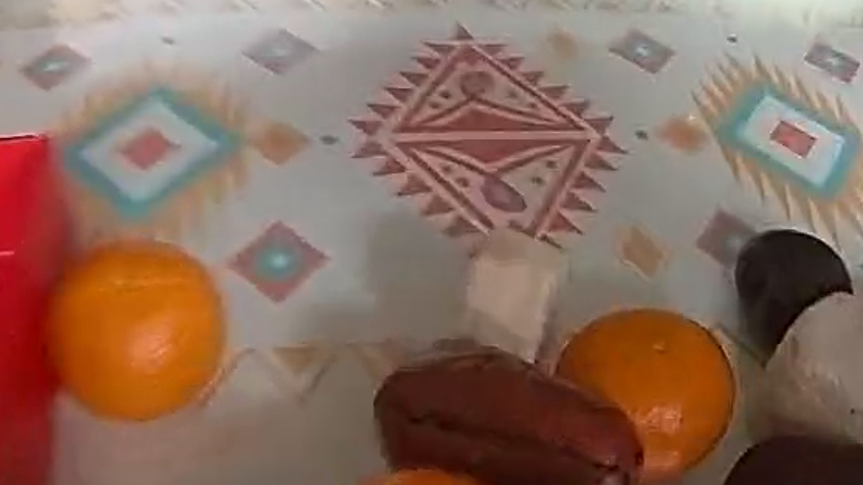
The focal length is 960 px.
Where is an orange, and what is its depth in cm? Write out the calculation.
Pixel: (137, 323)
Opposite edges: (136, 242), (136, 420)
Apparent size = 420 - 242 = 178 px
Actual size ~ 3.4 cm
Depth = focal length * actual size / apparent size = 960 * 3.4 / 178 = 18.3 cm
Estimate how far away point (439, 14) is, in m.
0.299
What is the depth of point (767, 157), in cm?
26.6
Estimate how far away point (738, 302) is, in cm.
22.5
